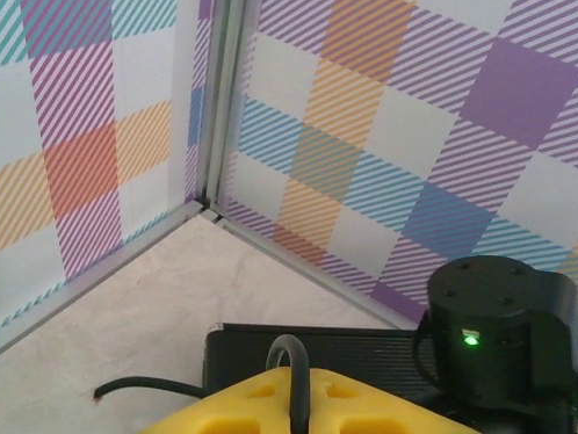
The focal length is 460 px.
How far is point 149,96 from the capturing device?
52.2 cm

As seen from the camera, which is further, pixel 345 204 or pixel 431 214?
pixel 345 204

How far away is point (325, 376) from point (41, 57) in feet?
1.327

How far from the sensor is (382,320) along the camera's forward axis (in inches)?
23.62

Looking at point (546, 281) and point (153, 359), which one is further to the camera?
point (153, 359)

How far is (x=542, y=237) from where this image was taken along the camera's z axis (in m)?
0.507

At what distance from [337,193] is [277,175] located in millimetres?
94

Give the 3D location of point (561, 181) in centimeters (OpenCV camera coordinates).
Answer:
(28.6, -3.7, 47.1)

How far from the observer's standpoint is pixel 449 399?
0.250 m

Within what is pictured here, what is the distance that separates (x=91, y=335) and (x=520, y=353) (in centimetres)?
41.4

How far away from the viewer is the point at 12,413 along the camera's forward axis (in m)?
0.402

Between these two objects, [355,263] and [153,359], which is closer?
[153,359]

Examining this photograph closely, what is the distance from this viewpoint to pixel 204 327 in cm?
51.3

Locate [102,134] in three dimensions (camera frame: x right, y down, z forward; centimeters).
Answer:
(-19.8, -8.8, 48.8)

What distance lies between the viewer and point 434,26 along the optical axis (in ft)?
1.523

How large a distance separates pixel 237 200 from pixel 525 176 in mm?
411

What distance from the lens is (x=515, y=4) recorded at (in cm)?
42.1

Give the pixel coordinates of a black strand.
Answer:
[288, 351]
